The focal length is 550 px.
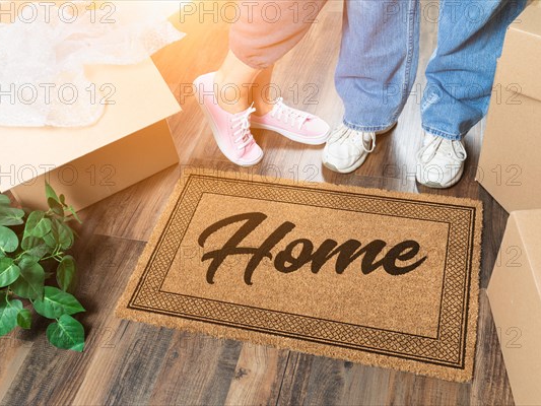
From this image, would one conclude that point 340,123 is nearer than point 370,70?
No

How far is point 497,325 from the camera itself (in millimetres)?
1000

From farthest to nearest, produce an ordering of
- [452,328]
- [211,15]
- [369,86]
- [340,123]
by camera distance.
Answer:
[211,15] → [340,123] → [369,86] → [452,328]

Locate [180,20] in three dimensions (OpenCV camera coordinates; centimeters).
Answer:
(-29, -59, 180)

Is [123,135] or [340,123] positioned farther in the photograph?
[340,123]

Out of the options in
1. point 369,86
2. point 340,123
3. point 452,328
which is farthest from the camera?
point 340,123

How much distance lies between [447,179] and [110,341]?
794 mm

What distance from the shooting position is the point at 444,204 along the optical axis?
1.22 meters

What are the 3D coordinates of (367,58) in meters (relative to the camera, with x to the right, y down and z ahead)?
(0.20, -0.30, 1.15)

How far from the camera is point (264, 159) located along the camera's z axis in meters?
1.38

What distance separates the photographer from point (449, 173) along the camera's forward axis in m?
1.24

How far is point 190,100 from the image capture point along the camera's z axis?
5.11 ft

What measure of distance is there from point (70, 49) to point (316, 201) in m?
0.65

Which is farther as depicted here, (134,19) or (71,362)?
(134,19)

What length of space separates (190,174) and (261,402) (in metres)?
0.60

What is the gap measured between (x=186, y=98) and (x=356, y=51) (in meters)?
0.59

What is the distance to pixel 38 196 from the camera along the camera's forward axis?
121 cm

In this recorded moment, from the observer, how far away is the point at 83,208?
4.30ft

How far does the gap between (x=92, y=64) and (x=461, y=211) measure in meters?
0.87

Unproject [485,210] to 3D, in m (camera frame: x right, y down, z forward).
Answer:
(0.47, 0.02, 1.21)

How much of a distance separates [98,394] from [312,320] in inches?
16.1

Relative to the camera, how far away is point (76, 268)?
3.83 ft

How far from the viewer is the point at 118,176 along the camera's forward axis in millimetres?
1300
